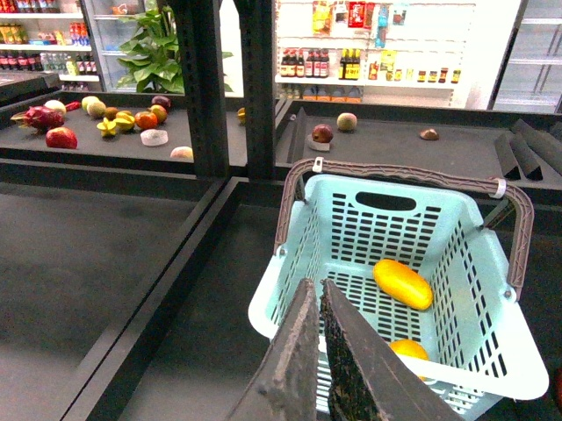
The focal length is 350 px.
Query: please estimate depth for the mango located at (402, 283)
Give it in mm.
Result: About 618 mm.
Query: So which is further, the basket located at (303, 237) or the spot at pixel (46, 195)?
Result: The spot at pixel (46, 195).
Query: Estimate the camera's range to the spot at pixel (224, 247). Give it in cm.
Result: About 79.0 cm.
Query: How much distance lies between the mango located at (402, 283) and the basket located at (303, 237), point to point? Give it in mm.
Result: About 209 mm.
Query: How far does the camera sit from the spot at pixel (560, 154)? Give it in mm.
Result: About 1192 mm.
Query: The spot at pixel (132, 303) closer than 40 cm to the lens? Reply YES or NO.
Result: NO.
